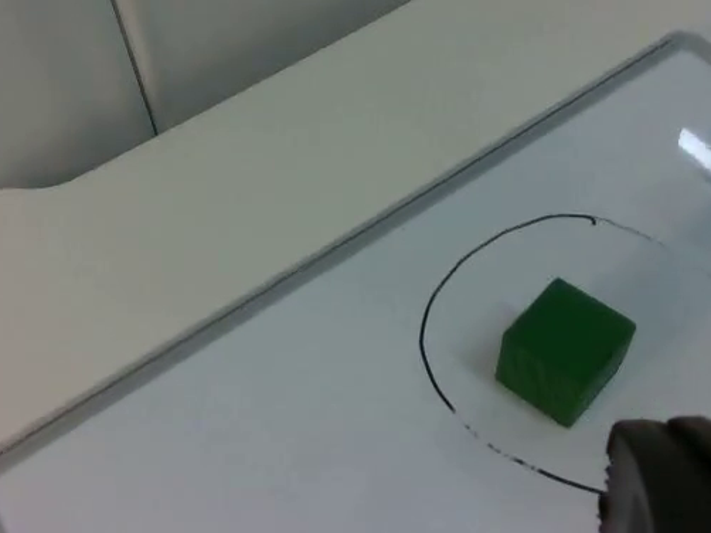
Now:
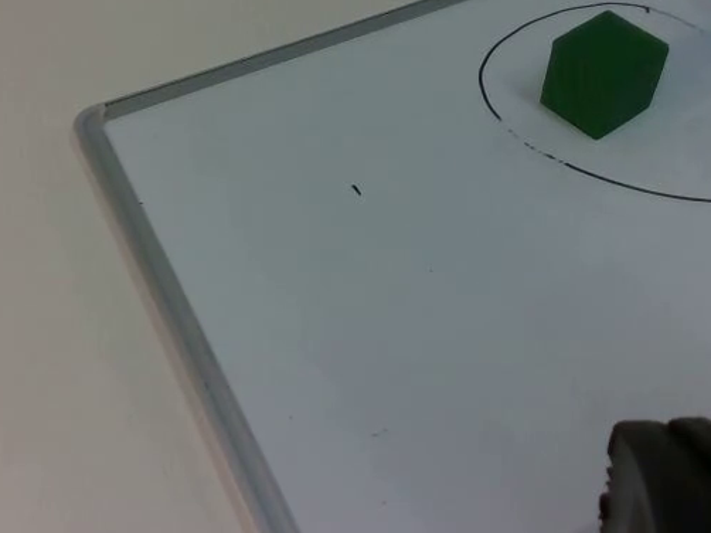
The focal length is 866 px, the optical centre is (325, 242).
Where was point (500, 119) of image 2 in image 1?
[453, 410]
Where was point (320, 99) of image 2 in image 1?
[242, 407]
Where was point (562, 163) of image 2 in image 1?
[534, 470]
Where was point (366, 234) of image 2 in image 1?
out of view
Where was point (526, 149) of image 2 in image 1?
[489, 453]
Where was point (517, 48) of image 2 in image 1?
[458, 296]
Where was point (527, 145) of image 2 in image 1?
[490, 447]
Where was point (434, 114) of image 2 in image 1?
[376, 411]
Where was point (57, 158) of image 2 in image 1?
out of view
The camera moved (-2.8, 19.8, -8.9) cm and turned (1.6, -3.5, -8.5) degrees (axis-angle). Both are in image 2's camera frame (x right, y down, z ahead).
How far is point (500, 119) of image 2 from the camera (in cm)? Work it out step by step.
In image 1: (453, 410)
Lens distortion: small
Without the rotation = (453, 410) rotated by (-1.6, 3.5, 8.5) degrees = (480, 458)
Disparity in y = 458 - 119 = 339 px
Pixels from centre = 458 - 242 = 216 px
Depth = (focal length * move down - pixels from centre * move ahead) / disparity = (866 * 19.8 - 216 * (-8.9)) / 339 = (17146.8 - (-1922.4)) / 339 = 19069.2 / 339 = 56.3 cm
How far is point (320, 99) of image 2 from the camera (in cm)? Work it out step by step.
In image 1: (242, 407)
Lens distortion: small
Without the rotation = (242, 407) rotated by (-1.6, 3.5, 8.5) degrees = (269, 421)
Disparity in y = 421 - 99 = 322 px
Pixels from centre = 421 - 242 = 179 px
Depth = (focal length * move down - pixels from centre * move ahead) / disparity = (866 * 19.8 - 179 * (-8.9)) / 322 = (17146.8 - (-1593.1)) / 322 = 18739.9 / 322 = 58.2 cm
